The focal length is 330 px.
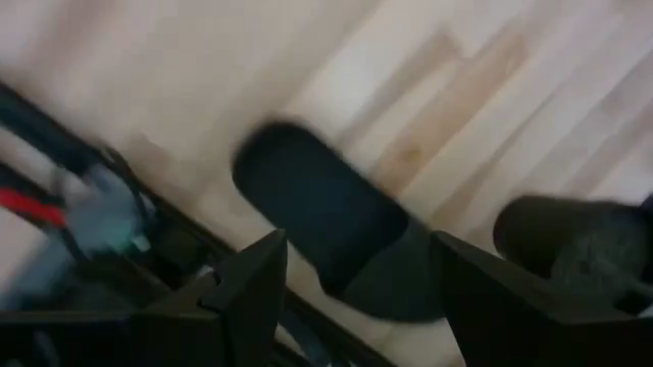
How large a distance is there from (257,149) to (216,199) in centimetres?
6.8

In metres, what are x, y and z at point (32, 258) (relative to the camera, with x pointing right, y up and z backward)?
(-0.246, -0.059, -0.271)

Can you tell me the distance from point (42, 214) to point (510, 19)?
1.471ft

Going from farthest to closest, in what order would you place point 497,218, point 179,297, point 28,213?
point 497,218 > point 28,213 > point 179,297

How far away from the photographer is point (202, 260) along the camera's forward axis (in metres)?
0.28

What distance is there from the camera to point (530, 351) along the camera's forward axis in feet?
0.20

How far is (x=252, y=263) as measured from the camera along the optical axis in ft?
0.26

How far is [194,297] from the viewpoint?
63 mm

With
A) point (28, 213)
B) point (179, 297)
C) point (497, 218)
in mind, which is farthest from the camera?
point (497, 218)

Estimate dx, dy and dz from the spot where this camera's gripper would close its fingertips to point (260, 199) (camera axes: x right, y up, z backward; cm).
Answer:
(-7.0, 0.8, -17.9)

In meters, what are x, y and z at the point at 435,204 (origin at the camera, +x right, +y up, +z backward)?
(0.113, -0.019, -0.353)

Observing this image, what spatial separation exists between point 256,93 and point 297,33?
0.06m

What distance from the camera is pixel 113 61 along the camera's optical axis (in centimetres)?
26.6

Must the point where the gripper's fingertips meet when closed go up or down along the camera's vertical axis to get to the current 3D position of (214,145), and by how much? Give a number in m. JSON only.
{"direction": "up", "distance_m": 0.056}

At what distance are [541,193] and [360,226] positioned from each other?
224 millimetres

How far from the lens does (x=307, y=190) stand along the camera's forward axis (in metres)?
0.30

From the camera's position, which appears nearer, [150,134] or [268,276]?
[268,276]

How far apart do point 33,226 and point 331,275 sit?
0.25m

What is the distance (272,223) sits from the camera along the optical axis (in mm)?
297

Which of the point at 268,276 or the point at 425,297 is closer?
the point at 268,276

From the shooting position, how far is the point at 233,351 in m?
0.06

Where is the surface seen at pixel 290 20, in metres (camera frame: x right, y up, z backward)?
(-0.034, 0.143, -0.283)

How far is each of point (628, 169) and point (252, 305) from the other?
49.1cm

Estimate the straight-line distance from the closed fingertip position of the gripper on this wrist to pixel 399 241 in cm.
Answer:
18.9

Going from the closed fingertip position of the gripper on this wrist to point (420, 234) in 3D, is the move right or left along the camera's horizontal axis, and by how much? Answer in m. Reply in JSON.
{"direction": "right", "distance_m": 0.075}

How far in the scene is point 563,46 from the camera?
0.33 m

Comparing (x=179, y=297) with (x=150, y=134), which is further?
(x=150, y=134)
